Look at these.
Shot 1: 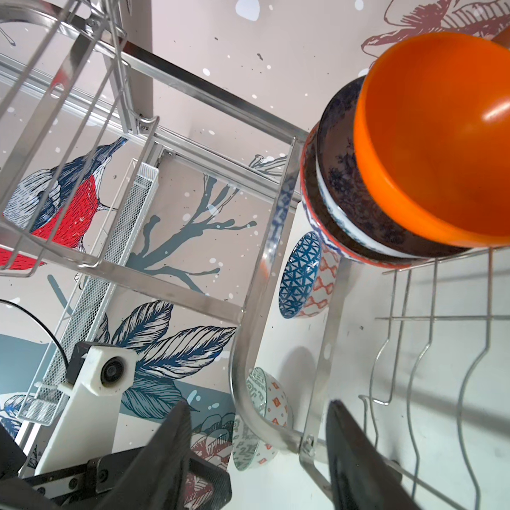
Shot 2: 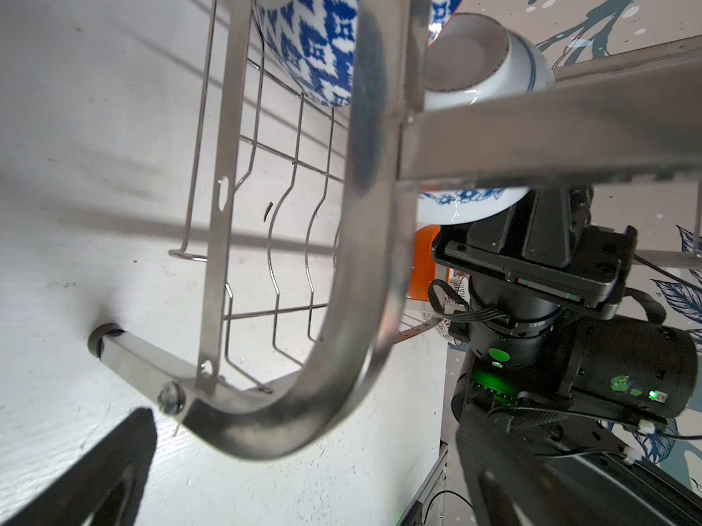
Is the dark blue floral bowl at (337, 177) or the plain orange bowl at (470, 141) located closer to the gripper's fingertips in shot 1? the dark blue floral bowl
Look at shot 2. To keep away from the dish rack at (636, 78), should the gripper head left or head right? left
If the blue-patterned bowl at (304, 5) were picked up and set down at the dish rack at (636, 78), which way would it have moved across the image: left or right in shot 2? right
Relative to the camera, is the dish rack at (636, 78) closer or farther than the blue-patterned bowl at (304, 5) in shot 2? closer
